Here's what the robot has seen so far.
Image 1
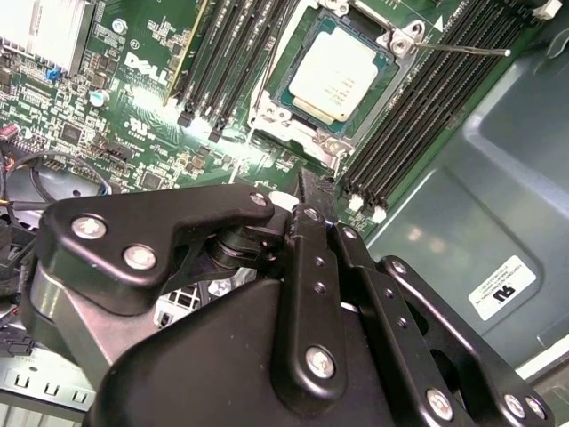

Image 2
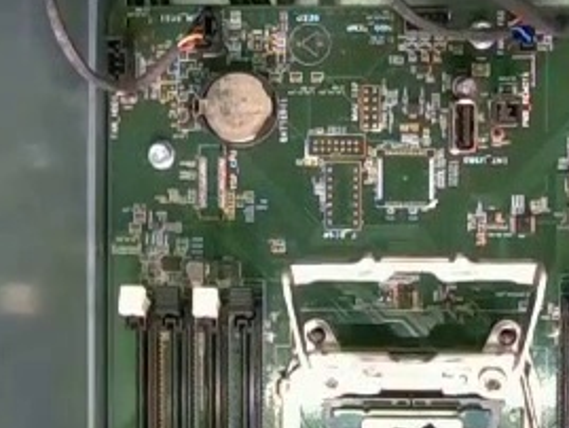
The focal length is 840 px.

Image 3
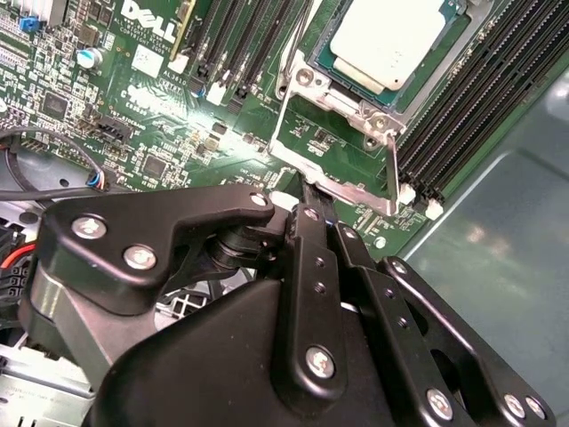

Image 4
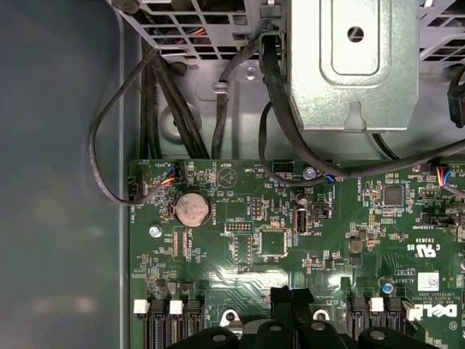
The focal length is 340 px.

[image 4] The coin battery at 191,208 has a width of 2.1 cm.
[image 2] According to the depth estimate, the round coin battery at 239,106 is 24.2 cm from the camera.
